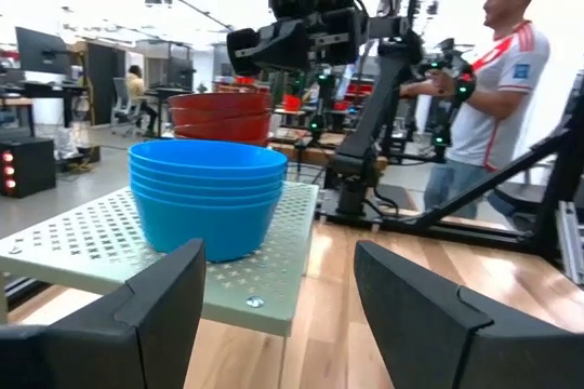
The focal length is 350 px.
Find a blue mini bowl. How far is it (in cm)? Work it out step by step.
Pixel: (231, 227)
Edges: (142, 224), (266, 231)
Size in the image = √((266 − 142)² + (231 − 224)²) = 124 px
True size ≈ 9.1 cm
Distance from the camera = focal length × true size / size in the image = 350 × 9.1 / 124 = 25.7 cm
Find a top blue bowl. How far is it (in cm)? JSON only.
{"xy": [204, 158], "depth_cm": 31.7}
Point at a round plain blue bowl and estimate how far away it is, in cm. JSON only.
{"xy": [238, 183], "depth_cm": 22.7}
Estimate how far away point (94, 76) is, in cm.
499.3
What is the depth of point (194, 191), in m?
0.221
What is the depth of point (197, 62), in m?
4.911
